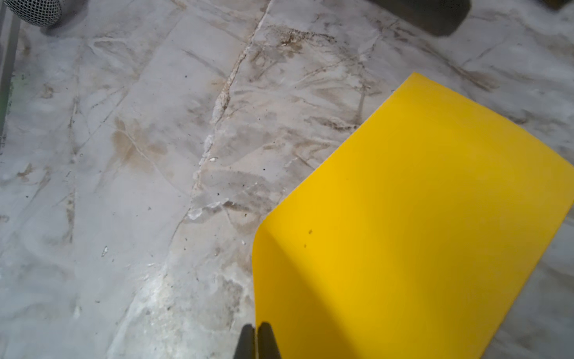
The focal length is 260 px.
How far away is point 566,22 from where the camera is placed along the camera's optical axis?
203mm

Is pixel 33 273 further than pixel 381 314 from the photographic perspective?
Yes

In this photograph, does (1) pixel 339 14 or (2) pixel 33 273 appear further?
(1) pixel 339 14

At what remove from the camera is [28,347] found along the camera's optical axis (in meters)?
0.119

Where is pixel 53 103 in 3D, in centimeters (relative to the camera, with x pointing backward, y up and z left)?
(-20.3, 6.0, 19.7)

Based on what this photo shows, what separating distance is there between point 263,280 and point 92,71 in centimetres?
23.0

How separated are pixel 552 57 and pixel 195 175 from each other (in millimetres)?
236

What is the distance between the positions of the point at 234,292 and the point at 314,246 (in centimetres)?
4.5

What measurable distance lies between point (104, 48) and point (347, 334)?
290 millimetres

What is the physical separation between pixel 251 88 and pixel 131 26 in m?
0.156

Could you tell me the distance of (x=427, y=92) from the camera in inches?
6.67

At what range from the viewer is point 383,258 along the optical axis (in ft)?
0.407

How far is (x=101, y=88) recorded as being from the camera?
207 mm

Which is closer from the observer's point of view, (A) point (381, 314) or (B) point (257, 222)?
(A) point (381, 314)

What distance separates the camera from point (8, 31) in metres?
0.263

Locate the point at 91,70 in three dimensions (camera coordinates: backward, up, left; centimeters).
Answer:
(-21.9, 9.1, 17.5)

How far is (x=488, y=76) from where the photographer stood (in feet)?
0.606

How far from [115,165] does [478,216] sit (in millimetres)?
209

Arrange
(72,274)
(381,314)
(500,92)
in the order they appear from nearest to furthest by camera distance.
(381,314) → (72,274) → (500,92)

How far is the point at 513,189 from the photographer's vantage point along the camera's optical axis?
0.138m

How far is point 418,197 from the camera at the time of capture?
136 millimetres

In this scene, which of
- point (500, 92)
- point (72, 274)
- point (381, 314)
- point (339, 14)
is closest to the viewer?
point (381, 314)

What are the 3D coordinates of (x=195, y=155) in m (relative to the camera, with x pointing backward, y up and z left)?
(-0.169, 0.015, 0.061)
